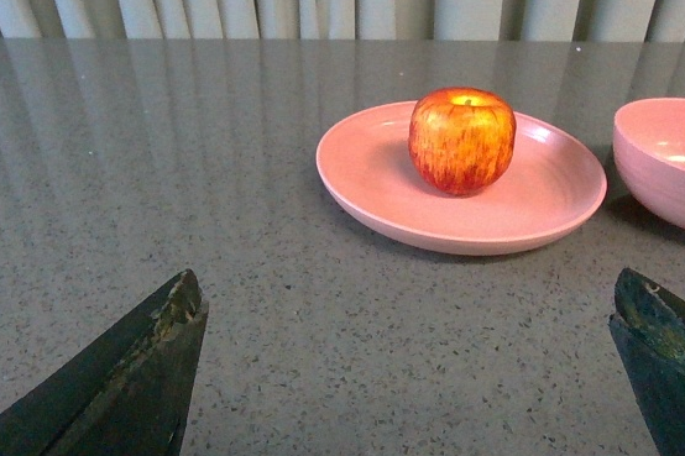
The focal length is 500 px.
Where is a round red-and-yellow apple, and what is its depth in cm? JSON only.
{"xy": [463, 127], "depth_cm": 29.3}
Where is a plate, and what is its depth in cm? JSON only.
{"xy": [550, 189], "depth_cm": 33.1}
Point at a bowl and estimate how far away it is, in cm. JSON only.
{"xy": [680, 147], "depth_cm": 36.2}
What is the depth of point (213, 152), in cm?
40.0
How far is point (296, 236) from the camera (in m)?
0.30
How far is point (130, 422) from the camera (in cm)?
7.3
